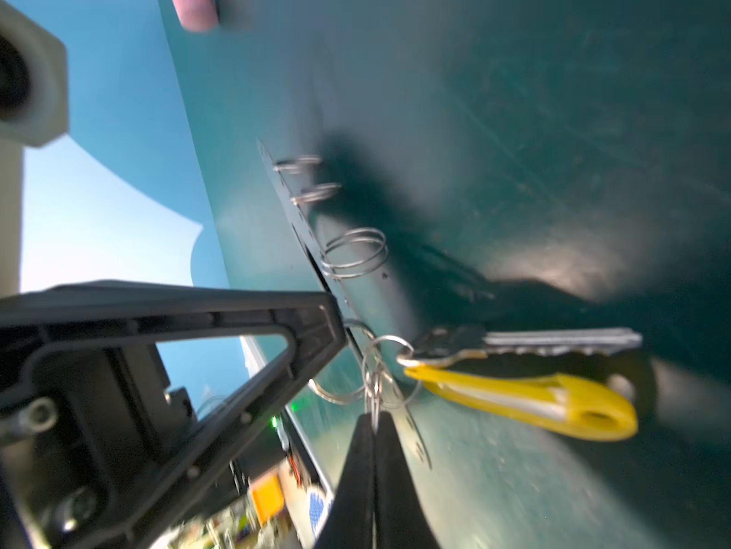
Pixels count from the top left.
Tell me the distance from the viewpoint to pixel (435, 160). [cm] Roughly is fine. Roughly 8 centimeters.
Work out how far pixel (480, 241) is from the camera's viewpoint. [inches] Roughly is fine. It's roughly 3 inches from the lens.
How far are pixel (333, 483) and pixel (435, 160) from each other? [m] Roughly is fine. Approximately 0.33 meters.
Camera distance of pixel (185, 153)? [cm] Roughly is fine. 51 centimeters or so.
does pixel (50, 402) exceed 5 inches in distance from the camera No
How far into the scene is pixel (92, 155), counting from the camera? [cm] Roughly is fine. Roughly 46 centimeters.
